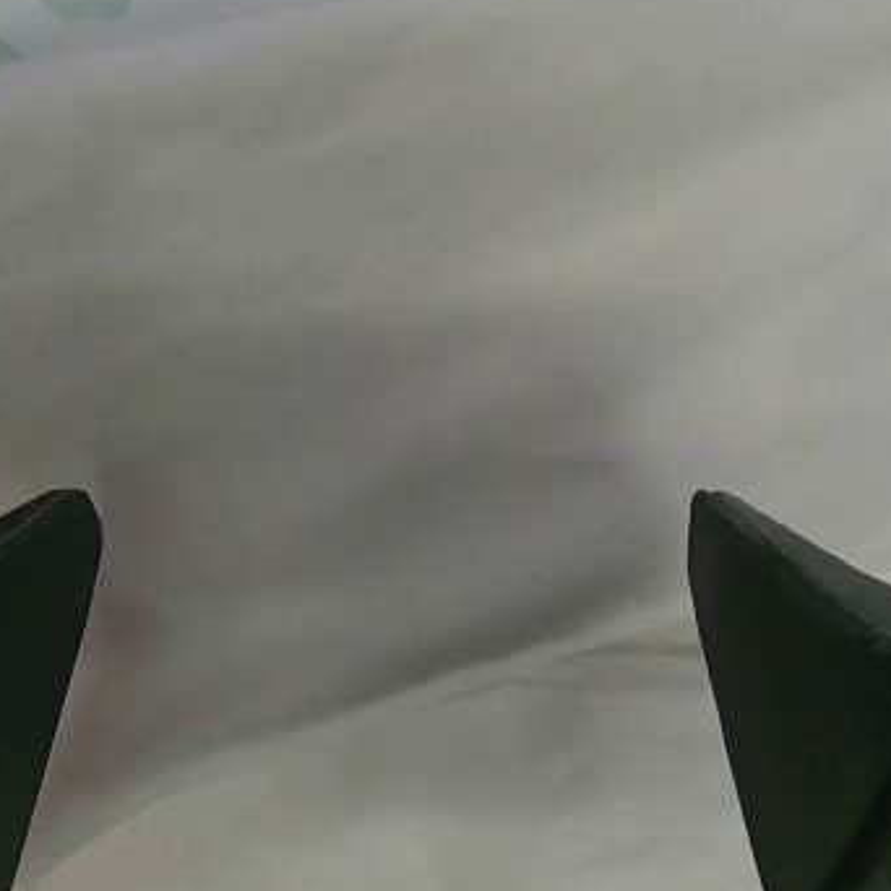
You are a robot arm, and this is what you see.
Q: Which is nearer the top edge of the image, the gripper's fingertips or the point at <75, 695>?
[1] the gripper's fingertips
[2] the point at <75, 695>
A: 1
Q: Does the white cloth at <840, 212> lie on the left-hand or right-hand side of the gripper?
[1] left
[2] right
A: 2
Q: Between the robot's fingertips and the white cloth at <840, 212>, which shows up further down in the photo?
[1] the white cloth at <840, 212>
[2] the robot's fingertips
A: 2
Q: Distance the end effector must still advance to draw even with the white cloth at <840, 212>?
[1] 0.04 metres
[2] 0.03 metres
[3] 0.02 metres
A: 1
